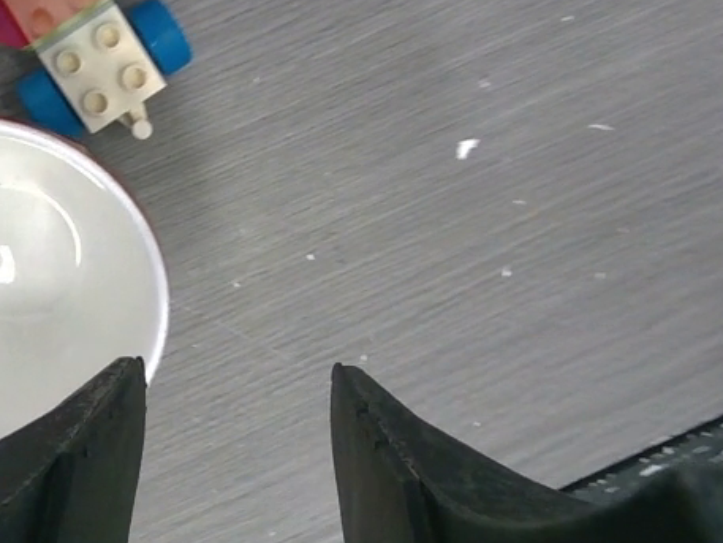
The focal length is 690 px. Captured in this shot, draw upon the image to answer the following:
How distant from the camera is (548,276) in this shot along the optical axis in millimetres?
344

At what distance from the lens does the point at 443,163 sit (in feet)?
1.02

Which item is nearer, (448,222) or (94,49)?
(94,49)

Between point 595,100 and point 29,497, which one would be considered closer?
point 29,497

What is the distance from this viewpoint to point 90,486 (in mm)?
92

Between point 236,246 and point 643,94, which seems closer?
point 236,246

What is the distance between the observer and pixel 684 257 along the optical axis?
1.200 feet

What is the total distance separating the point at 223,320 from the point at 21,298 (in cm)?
8.6

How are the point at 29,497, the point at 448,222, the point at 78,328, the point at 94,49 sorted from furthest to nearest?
1. the point at 448,222
2. the point at 78,328
3. the point at 94,49
4. the point at 29,497

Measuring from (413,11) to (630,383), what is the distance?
0.720 feet

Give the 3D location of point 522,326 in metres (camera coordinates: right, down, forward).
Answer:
(0.076, 0.027, 0.347)

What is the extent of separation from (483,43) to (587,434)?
0.679ft

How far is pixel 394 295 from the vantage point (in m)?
0.32

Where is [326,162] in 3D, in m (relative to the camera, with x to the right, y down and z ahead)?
(-0.016, -0.046, 0.294)

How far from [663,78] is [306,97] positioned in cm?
16.6

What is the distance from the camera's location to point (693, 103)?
1.128ft

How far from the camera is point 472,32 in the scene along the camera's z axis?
0.30 meters

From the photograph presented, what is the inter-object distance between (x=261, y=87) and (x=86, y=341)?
12.3cm

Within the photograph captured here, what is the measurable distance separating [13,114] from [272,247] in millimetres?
118

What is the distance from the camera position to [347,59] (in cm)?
28.5

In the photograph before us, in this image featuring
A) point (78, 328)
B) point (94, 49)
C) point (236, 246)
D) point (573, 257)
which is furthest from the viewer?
point (573, 257)

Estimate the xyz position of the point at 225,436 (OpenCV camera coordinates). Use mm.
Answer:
(-64, 77, 312)

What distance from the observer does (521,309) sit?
344 millimetres
